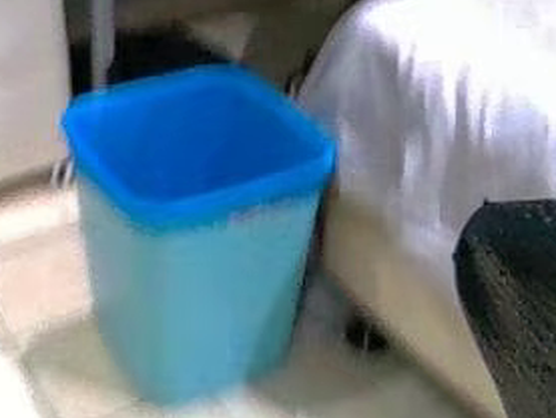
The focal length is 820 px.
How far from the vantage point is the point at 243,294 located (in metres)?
0.982

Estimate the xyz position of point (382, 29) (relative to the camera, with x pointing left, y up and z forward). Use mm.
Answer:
(-115, 202, 929)

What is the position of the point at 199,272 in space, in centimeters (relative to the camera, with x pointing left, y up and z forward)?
(9.0, -7.1, 92.2)

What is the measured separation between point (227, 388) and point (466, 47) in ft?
1.730

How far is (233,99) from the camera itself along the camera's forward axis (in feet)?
3.610

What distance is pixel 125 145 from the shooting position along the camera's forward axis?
3.507ft

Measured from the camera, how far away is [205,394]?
1.071 m

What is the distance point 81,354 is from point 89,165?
32.4 centimetres

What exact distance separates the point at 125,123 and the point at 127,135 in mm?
19

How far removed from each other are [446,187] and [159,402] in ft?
1.548

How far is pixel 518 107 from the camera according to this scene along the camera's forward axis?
790 mm

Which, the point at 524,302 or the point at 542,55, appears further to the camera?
the point at 542,55

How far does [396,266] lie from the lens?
95.6 cm

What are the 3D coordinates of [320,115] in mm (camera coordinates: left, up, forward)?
(-48, 113, 996)

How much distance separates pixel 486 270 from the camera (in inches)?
3.83

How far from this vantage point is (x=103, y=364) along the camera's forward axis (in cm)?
110.1

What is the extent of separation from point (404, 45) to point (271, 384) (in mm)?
476

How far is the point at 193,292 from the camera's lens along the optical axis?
0.940 meters

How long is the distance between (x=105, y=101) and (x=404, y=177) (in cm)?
39.4
